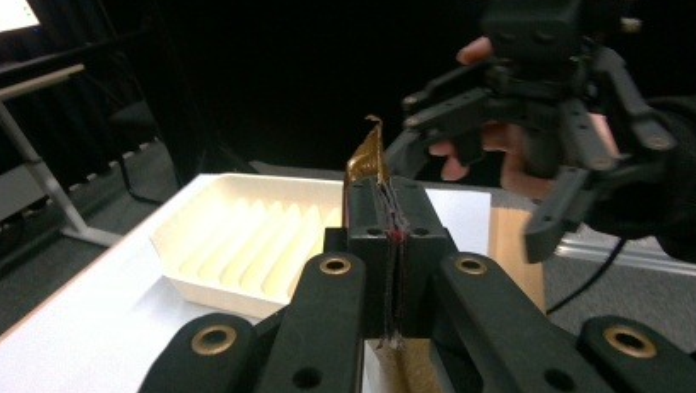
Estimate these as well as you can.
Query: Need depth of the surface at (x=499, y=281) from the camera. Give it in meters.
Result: 0.066 meters
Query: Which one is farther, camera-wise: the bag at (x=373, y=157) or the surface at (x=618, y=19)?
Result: the surface at (x=618, y=19)
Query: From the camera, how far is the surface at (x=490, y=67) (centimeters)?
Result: 22.8 centimeters
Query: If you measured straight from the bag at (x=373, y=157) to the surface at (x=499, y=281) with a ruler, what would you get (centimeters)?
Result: 7.9 centimeters
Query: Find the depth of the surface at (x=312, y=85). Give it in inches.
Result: 44.8 inches
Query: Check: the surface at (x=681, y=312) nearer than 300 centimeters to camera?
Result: yep
